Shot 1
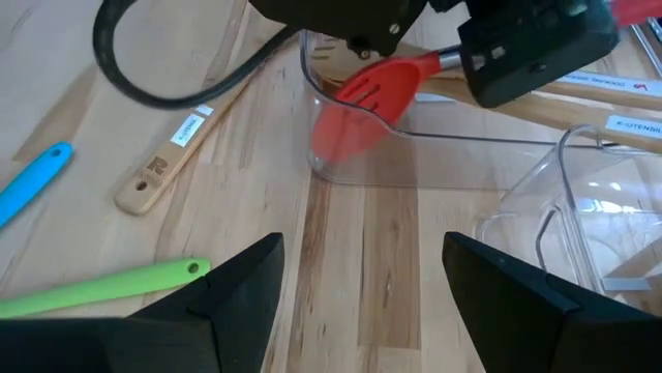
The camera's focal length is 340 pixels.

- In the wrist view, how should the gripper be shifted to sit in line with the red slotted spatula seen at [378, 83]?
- right: 0.6 inches, then up: 1.7 inches
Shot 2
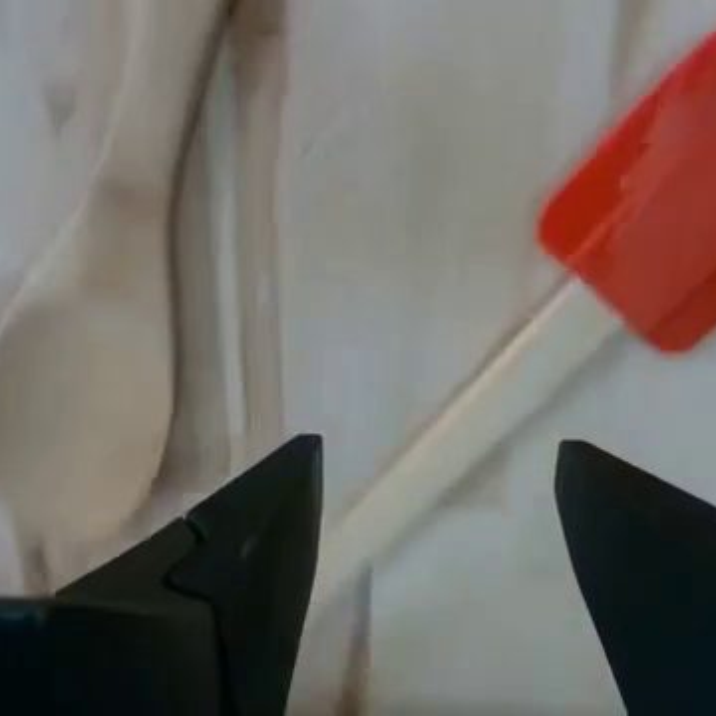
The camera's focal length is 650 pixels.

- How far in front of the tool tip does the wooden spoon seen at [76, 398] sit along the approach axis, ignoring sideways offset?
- 3.9 inches
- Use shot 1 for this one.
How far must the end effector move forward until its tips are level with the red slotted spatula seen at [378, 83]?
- 5.0 inches
